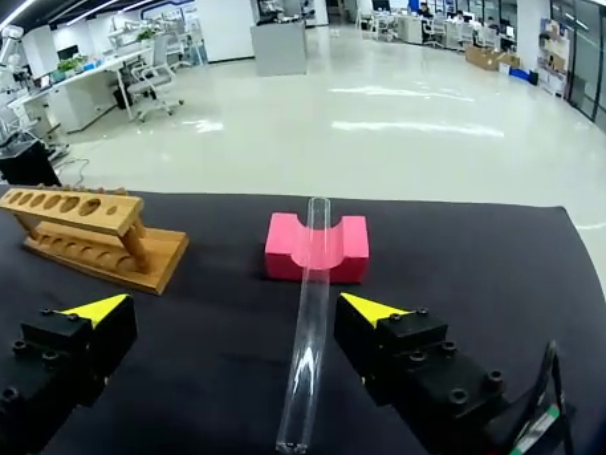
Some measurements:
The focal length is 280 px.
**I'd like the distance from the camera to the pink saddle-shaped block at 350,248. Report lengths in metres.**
0.21 m

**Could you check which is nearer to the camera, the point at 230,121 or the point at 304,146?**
the point at 304,146

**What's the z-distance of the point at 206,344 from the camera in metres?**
0.19 m

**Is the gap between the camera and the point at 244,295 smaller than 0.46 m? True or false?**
true

